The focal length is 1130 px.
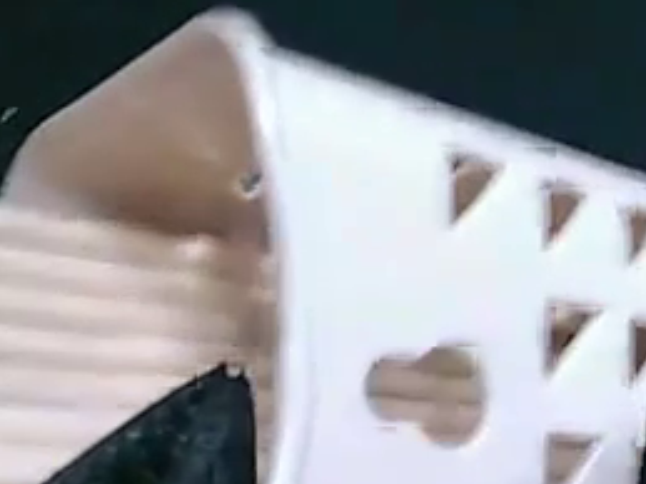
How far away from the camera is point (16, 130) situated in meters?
0.180

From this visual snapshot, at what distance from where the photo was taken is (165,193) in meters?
0.186

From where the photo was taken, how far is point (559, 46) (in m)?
0.257

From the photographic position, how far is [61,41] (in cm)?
18.6

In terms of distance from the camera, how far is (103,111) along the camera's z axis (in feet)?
0.573

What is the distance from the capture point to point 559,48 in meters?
0.257

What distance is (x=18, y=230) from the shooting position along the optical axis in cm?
17.5

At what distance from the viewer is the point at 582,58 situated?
26.1 cm

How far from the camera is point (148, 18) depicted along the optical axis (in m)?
0.196
